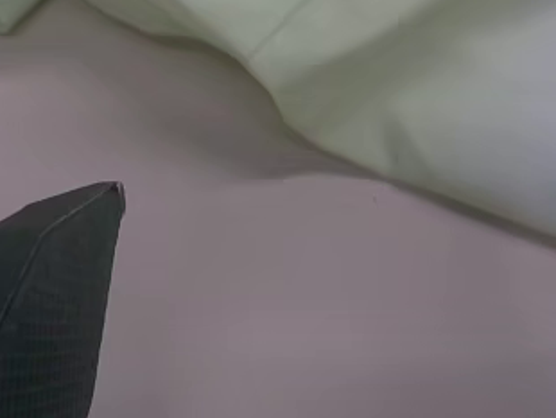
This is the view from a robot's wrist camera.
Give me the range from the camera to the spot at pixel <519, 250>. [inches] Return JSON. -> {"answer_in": 5.1}
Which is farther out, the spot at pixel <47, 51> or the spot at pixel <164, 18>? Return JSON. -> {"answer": "spot at pixel <47, 51>"}
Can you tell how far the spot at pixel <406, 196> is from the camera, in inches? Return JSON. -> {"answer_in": 5.4}
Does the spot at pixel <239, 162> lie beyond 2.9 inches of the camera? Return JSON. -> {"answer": true}
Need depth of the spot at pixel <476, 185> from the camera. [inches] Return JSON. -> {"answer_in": 5.2}
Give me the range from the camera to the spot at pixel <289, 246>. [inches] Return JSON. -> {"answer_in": 5.4}
